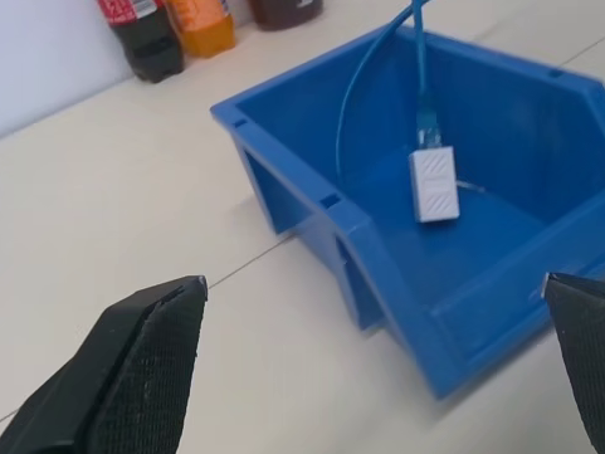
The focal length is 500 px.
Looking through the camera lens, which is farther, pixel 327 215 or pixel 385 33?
pixel 385 33

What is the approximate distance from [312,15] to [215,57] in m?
0.117

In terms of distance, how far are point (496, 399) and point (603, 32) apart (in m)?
0.330

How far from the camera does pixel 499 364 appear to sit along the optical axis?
185mm

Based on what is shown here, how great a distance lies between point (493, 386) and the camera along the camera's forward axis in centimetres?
17.8

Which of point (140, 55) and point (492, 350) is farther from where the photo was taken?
point (140, 55)

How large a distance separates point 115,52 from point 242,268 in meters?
0.390

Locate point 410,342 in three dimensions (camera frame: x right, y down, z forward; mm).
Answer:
(36, 39, 163)

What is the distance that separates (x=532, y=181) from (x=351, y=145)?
0.105 m

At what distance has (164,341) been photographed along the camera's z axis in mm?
80

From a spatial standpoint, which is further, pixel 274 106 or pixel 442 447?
pixel 274 106

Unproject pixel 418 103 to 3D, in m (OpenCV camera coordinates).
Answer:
(0.064, -0.069, 0.275)

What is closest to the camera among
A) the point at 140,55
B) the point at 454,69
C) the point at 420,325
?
the point at 420,325

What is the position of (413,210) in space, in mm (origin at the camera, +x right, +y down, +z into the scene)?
(61, -9, 271)

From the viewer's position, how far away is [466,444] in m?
0.165

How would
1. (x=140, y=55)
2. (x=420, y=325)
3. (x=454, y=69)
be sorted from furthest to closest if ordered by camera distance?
(x=140, y=55), (x=454, y=69), (x=420, y=325)

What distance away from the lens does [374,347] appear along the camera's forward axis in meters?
0.212

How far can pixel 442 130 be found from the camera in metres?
0.275

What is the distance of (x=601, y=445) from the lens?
3.00 inches

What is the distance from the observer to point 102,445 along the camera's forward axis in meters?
0.061

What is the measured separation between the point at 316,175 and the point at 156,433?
0.137m

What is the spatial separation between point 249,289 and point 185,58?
1.300 feet

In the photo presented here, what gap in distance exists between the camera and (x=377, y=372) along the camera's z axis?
0.201m
